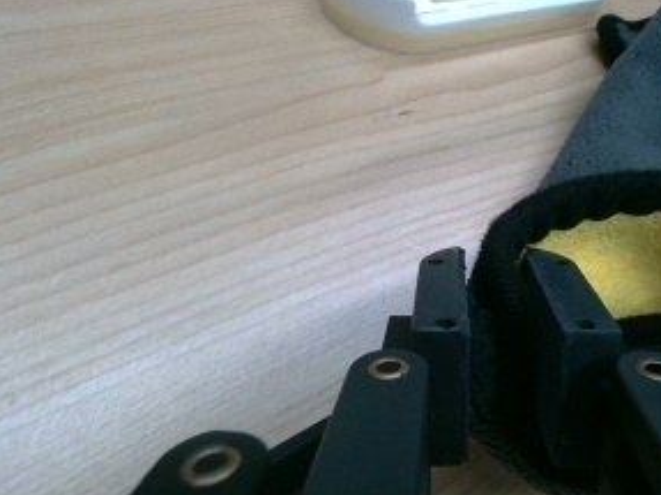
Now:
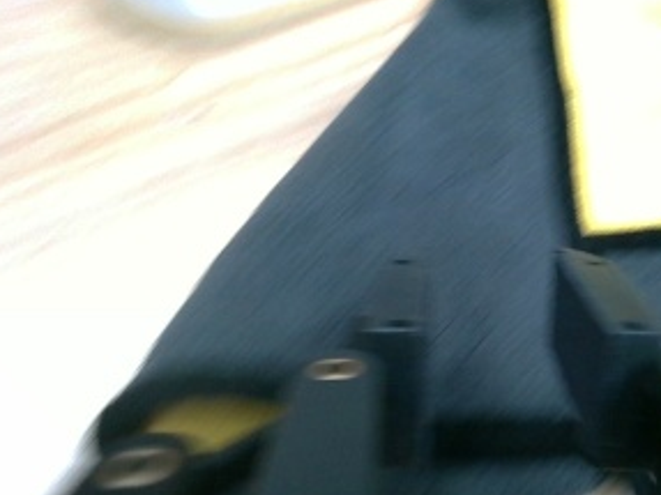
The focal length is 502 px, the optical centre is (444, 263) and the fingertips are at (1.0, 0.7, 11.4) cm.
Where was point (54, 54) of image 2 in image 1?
[280, 43]
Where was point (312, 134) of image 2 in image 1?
[494, 148]
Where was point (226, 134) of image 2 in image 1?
[424, 135]
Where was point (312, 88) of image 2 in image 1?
[493, 107]
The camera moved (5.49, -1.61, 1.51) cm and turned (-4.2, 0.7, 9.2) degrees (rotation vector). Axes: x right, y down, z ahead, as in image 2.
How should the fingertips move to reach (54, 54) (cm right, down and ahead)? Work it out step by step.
Match in image 1: (280, 43)
Lens distortion: small
Corrected for the turn = (280, 43) rotated by (4.2, -0.7, -9.2) degrees = (230, 28)
Shift in x = 230 - 54 = 176 px
Pixels from centre = 230 - 444 = -214 px
Depth = (focal length * move right - pixels from centre * move ahead) / shift = (502 * 5.49 - (-214) * 1.51) / 176 = (2755.98 - (-323.14)) / 176 = 3079.12 / 176 = 17.5 cm
Right of the camera ≈ -13.8 cm
Down from the camera ≈ -7.4 cm
From the fingertips = (right, down, depth) - fingertips = (-13.8, -7.4, 17.5) - (1.0, 0.7, 11.4) = (-14.8, -8.1, 6.1) cm
Would closing now pinch that exact spot? no
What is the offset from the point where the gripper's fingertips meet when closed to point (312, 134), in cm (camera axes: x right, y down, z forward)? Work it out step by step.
Match in image 1: (494, 148)
Lens distortion: small
Corrected for the turn = (494, 148) rotated by (4.2, -0.7, -9.2) degrees = (466, 103)
Shift in x = 466 - 312 = 154 px
Pixels from centre = 466 - 444 = 22 px
Depth = (focal length * move right - pixels from centre * move ahead) / shift = (502 * 5.49 - 22 * 1.51) / 154 = (2755.98 - 33.22) / 154 = 2722.76 / 154 = 17.7 cm
Right of the camera = (x - centre x) * depth / focal length = (312 - 444) * 17.7 / 502 = -4.7 cm
Down from the camera = (y - centre y) * depth / focal length = (134 - 263) * 17.7 / 502 = -4.5 cm
From the fingertips = (right, down, depth) - fingertips = (-4.7, -4.5, 17.7) - (1.0, 0.7, 11.4) = (-5.7, -5.2, 6.3) cm
Would closing now pinch that exact spot? no
